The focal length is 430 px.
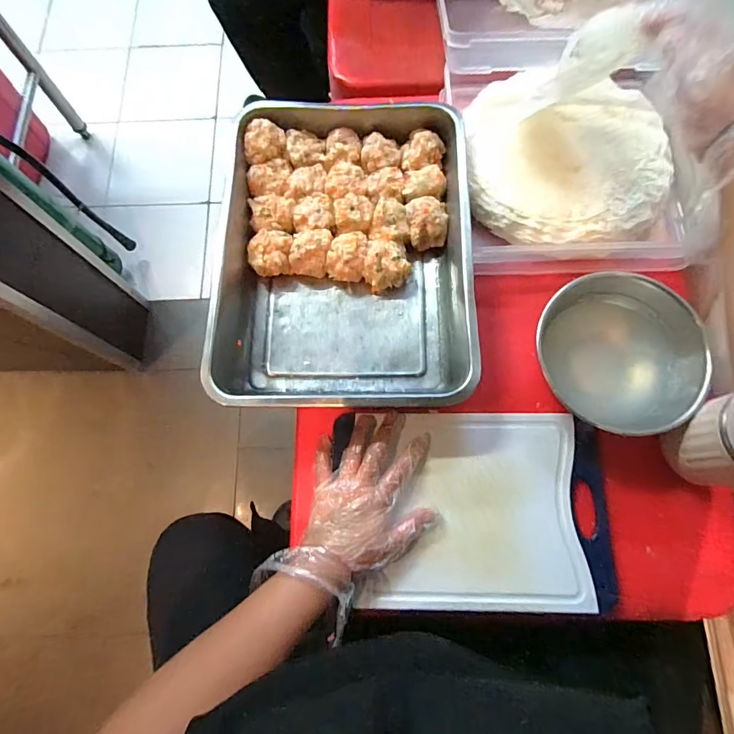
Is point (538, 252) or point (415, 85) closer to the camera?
point (538, 252)

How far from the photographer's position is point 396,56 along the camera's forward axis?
663 mm

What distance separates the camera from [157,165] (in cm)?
138.6

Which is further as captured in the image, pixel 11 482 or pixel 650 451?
pixel 11 482

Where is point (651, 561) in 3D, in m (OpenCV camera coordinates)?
(0.295, 0.202, 0.450)

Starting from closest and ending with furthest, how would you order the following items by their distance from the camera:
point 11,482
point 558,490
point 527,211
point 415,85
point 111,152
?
point 558,490 → point 527,211 → point 415,85 → point 11,482 → point 111,152

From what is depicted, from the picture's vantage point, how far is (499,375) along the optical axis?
52.9 centimetres

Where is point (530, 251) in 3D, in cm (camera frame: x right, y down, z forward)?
(19.6, -13.9, 52.0)

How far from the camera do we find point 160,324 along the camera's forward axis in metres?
1.174

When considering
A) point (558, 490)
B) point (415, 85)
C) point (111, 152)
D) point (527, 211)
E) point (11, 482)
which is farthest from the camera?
point (111, 152)

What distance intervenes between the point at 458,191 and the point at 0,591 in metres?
1.357

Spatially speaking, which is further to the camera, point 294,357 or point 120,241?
point 120,241

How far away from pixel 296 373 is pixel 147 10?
1790 mm

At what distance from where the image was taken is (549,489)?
46.5cm

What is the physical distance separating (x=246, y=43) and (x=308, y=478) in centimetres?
84.5

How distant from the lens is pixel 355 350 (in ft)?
1.715

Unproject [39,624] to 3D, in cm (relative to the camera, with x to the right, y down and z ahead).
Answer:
(-78.3, 61.6, 103.6)

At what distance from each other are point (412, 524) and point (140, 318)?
3.172 feet

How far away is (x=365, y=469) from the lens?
1.483ft

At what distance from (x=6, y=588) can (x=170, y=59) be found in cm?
163.7

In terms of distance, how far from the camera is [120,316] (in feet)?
3.361

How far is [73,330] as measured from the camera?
879mm

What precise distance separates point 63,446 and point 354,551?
43.70 inches
